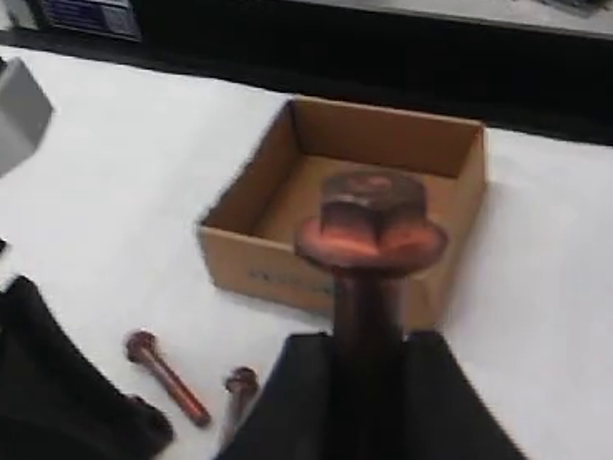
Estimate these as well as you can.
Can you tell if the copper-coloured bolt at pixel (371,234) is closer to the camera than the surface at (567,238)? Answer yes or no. yes
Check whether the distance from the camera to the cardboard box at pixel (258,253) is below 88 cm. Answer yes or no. yes
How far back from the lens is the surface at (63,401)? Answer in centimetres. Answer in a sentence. From the viewpoint of this photo, the surface at (63,401) is 27.9 cm away.
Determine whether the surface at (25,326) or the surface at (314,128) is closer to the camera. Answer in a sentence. Of the two, the surface at (25,326) and the surface at (314,128), the one nearest the camera is the surface at (25,326).
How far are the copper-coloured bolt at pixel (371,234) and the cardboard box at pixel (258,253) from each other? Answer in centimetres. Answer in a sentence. The distance of the copper-coloured bolt at pixel (371,234) from the cardboard box at pixel (258,253) is about 40.2 cm.
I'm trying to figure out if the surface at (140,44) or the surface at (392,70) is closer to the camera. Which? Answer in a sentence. Out of the surface at (140,44) and the surface at (392,70), closest to the camera is the surface at (392,70).
